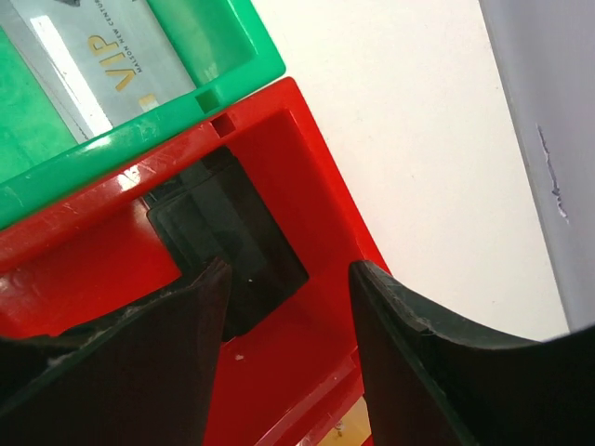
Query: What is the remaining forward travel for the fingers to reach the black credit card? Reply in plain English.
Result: Approximately 4.1 cm.
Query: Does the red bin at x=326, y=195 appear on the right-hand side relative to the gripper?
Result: Yes.
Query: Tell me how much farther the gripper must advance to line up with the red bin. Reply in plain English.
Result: 2.2 cm in the pointing direction.
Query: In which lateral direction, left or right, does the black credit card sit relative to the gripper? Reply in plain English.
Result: I'd say left.
